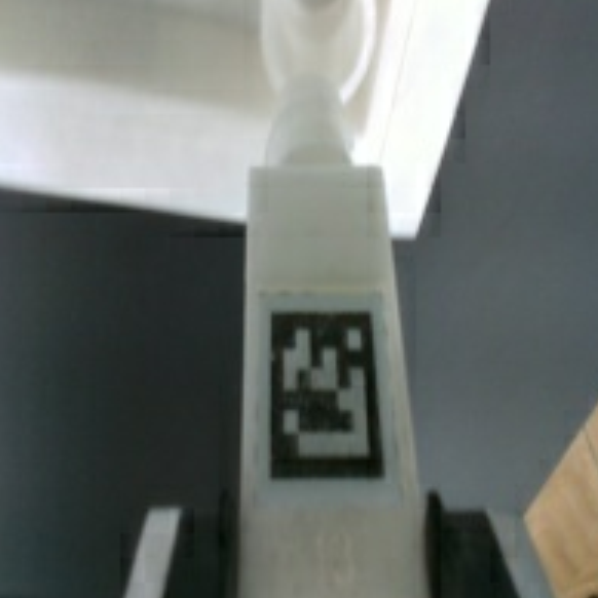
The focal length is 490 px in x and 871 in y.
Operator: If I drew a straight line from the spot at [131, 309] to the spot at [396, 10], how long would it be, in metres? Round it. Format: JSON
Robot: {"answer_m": 0.15}
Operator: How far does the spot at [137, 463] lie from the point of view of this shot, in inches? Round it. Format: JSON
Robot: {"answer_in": 12}
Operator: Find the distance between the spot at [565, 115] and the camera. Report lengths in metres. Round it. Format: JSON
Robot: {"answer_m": 0.19}
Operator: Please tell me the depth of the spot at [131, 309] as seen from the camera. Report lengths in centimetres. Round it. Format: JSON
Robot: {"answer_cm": 23}
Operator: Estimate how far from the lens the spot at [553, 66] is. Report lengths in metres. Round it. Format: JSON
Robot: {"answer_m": 0.18}
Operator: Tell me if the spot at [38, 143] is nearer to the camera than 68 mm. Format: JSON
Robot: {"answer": false}
